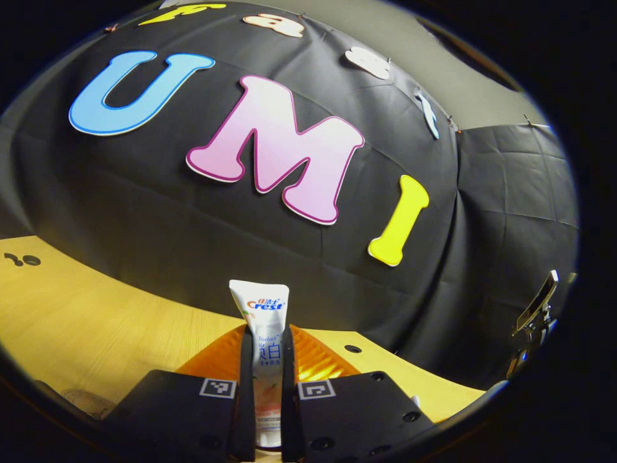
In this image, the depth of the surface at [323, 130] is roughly 43.8 centimeters.
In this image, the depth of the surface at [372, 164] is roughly 51.6 centimeters.
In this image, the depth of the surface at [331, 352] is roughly 9.9 centimeters.
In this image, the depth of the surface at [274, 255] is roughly 43.0 centimeters.
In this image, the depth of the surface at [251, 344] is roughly 10.2 centimeters.
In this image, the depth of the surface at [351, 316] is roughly 58.1 centimeters.
